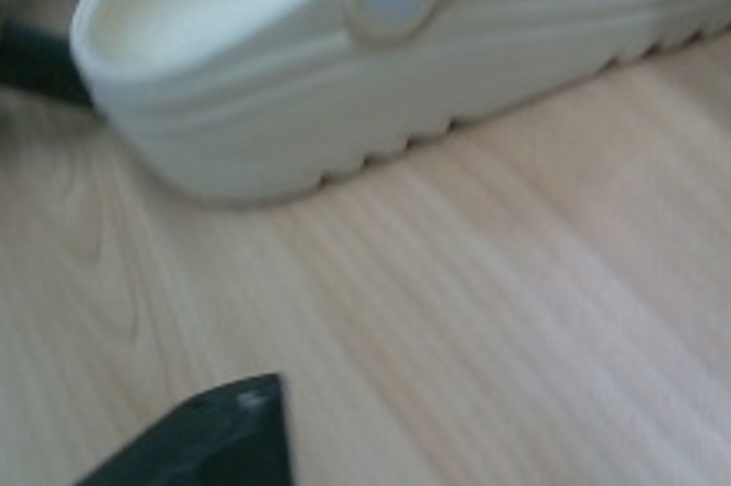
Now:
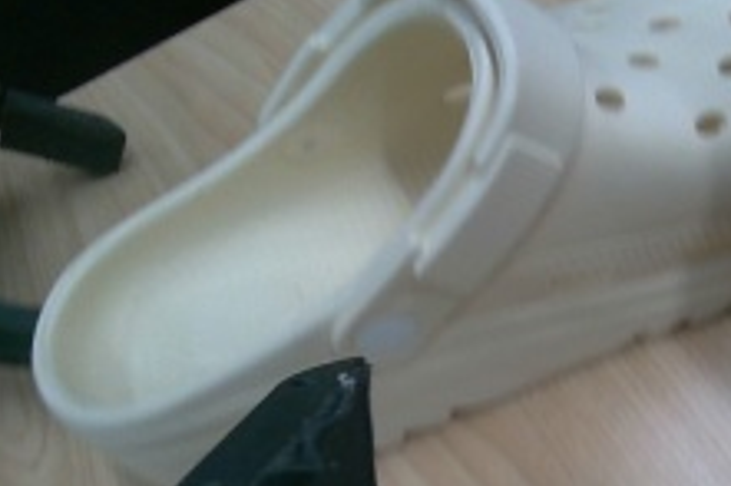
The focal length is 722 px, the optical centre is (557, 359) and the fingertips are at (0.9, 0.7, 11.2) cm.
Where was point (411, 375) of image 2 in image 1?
[413, 62]
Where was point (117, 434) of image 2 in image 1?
[141, 92]
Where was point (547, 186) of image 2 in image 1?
out of view
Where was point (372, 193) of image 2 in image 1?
out of view
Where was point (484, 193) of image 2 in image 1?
out of view
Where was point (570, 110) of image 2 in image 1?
out of view
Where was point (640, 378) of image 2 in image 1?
[628, 102]
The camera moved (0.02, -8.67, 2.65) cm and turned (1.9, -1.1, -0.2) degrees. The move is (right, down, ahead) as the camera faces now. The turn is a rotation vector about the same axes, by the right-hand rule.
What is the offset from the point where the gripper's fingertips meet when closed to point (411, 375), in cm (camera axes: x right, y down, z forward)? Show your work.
Match in image 1: (413, 62)
Lens distortion: small
Corrected for the turn = (413, 62) rotated by (-1.9, 1.1, 0.2) degrees = (430, 90)
Shift in y = 90 − 375 = -285 px
Pixels from centre = 90 − 359 = -269 px
Depth = (focal length × move down − pixels from centre × move ahead) / shift = (722 × (-8.67) − (-269) × 2.65) / (-285) = (-6259.74 − (-712.85)) / (-285) = -5546.89 / (-285) = 19.5 cm
Right of the camera = (x − centre x) × depth / focal length = (411 − 557) × 19.5 / 722 = -3.9 cm
Down from the camera = (y − centre y) × depth / focal length = (375 − 359) × 19.5 / 722 = 0.4 cm
From the fingertips = (right, down, depth) − fingertips = (-3.9, 0.4, 19.5) − (0.9, 0.7, 11.2) = (-4.8, -0.3, 8.3) cm
Between the fingers? no
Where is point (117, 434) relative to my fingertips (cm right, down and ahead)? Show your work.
Match in image 1: (141, 92)
Lens distortion: small
Corrected for the turn = (141, 92) rotated by (-1.9, 1.1, 0.2) degrees = (165, 120)
Shift in y = 120 − 434 = -314 px
Pixels from centre = 120 − 359 = -239 px
Depth = (focal length × move down − pixels from centre × move ahead) / shift = (722 × (-8.67) − (-239) × 2.65) / (-314) = (-6259.74 − (-633.35)) / (-314) = -5626.39 / (-314) = 17.9 cm
Right of the camera = (x − centre x) × depth / focal length = (117 − 557) × 17.9 / 722 = -10.9 cm
Down from the camera = (y − centre y) × depth / focal length = (434 − 359) × 17.9 / 722 = 1.9 cm
From the fingertips = (right, down, depth) − fingertips = (-10.9, 1.9, 17.9) − (0.9, 0.7, 11.2) = (-11.8, 1.2, 6.7) cm
Between the fingers? no
